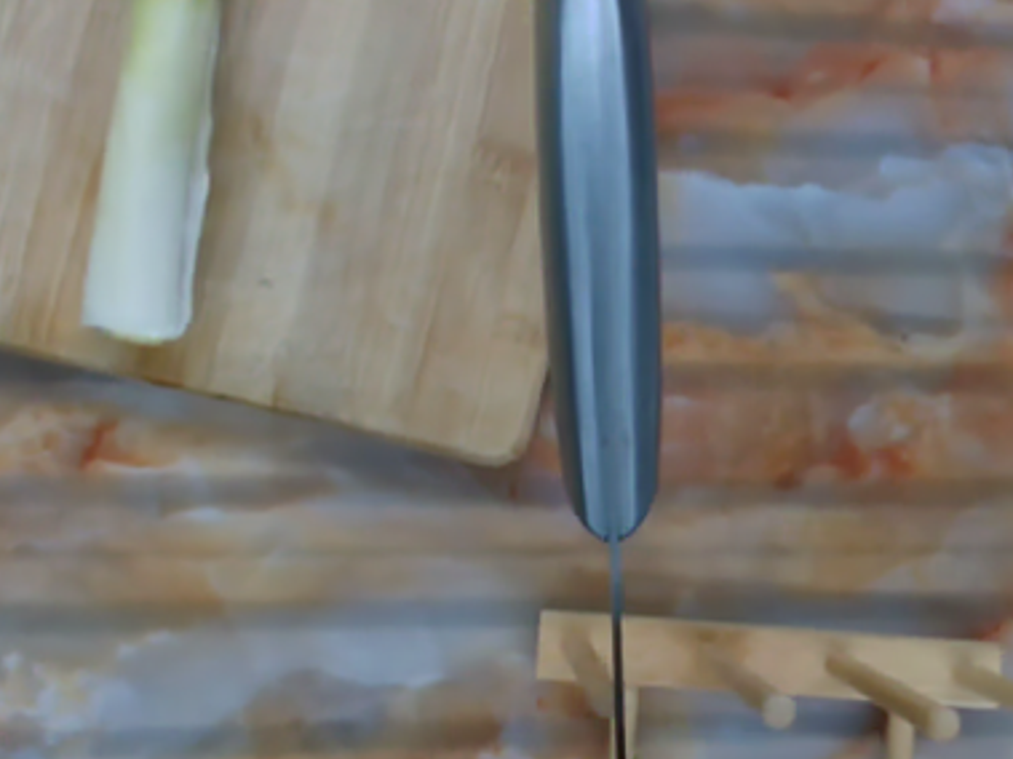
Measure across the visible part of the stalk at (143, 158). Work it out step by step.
True size ≈ 2.8 cm
Edge pixels: (106, 153), (206, 167)
Size in the image = √((206 − 106)² + (167 − 153)²) = 101 px
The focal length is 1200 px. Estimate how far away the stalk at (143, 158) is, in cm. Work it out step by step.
Depth = focal length × true size ÷ size in the image = 1200 × 2.8 ÷ 101 = 33.3 cm
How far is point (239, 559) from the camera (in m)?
0.389
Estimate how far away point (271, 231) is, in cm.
37.5
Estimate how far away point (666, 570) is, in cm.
40.8
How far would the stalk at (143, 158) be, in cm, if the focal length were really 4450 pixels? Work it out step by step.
Depth = focal length × true size ÷ size in the image = 4450 × 2.8 ÷ 101 = 123.4 cm
